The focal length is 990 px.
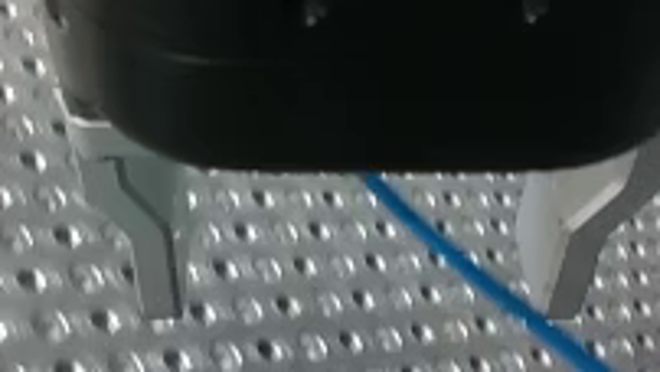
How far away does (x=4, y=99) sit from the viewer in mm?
284

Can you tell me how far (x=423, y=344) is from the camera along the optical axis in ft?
0.946

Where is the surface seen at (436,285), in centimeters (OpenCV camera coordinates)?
(3.4, 3.2, 31.5)

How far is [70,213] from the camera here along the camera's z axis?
26.0cm

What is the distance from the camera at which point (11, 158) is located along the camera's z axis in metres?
0.265

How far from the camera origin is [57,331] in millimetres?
228

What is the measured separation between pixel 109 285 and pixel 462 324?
0.376 ft

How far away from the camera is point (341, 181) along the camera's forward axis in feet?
1.101

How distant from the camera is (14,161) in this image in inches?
10.40

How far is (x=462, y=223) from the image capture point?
352mm

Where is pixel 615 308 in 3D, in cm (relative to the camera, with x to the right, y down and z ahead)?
(10.3, 4.4, 36.0)

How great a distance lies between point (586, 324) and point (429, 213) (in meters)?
0.065

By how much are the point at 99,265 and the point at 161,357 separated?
1.22 inches

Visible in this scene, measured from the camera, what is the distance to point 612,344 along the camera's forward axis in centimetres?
33.8

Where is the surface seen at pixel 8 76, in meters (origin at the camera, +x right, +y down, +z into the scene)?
(-0.095, -0.032, 0.291)

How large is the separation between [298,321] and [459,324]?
0.060m
